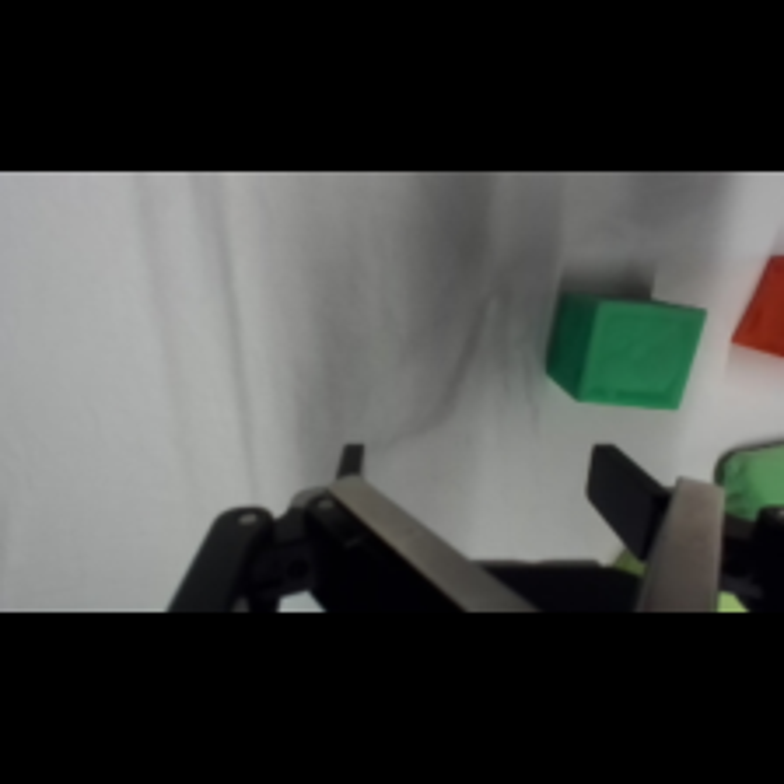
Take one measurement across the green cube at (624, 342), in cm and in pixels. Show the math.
Real size ≈ 5.5 cm
Opposite edges: (617, 402), (630, 298)
Apparent size = √((630 − 617)² + (402 − 298)²) = 105 px
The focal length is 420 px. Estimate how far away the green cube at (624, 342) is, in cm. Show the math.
Depth = focal length × real size ÷ apparent size = 420 × 5.5 ÷ 105 = 22.0 cm
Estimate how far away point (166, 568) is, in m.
0.330
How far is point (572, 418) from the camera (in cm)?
28.4
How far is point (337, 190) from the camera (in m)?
0.248
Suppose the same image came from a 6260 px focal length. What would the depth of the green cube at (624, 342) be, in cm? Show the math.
Depth = focal length × real size ÷ apparent size = 6260 × 5.5 ÷ 105 = 327.9 cm
